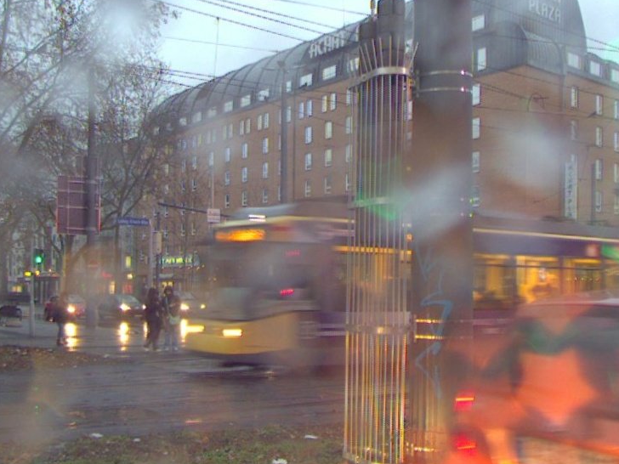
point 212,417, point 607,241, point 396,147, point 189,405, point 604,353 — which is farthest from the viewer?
point 607,241

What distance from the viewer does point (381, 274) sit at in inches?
247

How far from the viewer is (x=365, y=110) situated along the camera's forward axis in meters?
6.33

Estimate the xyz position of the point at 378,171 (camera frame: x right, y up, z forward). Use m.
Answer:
(0.49, 0.42, 6.21)

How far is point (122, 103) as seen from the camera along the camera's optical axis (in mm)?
36236

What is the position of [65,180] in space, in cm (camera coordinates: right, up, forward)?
(-1127, 228, 3781)

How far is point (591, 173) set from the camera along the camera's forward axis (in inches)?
3017

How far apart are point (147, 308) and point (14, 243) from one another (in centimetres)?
1968

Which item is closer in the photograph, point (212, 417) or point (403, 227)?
point (403, 227)

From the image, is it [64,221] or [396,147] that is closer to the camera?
[396,147]

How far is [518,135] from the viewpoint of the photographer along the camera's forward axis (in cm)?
6914

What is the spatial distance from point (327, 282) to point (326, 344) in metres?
0.48

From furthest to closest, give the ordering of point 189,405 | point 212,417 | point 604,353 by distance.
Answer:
point 189,405 > point 212,417 > point 604,353

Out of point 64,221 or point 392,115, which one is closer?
point 392,115

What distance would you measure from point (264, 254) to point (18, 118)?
2798cm

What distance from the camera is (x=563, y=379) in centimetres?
400

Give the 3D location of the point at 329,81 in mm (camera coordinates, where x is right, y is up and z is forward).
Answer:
(135, 1083, 6363)

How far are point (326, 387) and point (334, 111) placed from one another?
1965 mm

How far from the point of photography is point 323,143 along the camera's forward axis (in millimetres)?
6285

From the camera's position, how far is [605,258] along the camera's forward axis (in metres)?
22.0

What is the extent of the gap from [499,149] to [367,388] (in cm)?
6626

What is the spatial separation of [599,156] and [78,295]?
5483cm

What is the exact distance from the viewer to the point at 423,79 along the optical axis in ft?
21.1
